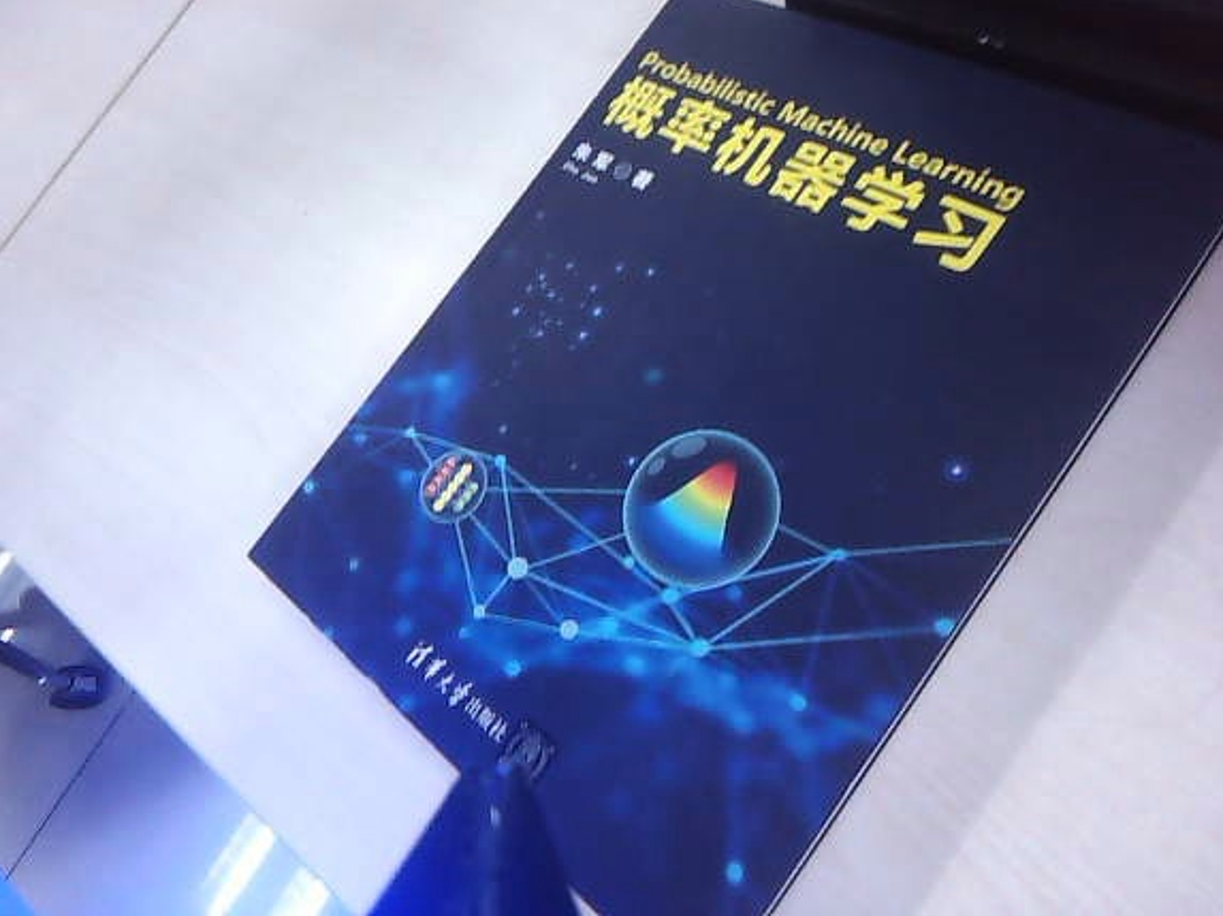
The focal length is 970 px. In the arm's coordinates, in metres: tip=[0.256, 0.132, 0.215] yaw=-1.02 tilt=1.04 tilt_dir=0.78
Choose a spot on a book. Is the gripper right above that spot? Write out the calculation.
Book: at (677, 498)
Going straight down, the gripper lands at: (812, 841)
Offset right in the image ≈ -0.032 m
Offset up in the image ≈ 0.091 m
Image right, in the arm's axes = (cos(yaw), sin(yaw)) = (cos(-1.02), sin(-1.02)) = (0.523, -0.852)
Image up, in the arm's axes = (-sin(yaw), cos(yaw)) = (0.852, 0.523)
Move = offset right · image right + offset up · image up = -0.032 · (0.523, -0.852) + 0.091 · (0.852, 0.523) = (0.061, 0.075) m
New position = tip + move = (0.256, 0.132) + (0.061, 0.075) = (0.317, 0.207) m
Length of the move = √(0.061² + 0.075²) = 0.097 m
Lined up (within 0.02 m)? 0.097 ≥ 0.02, so no
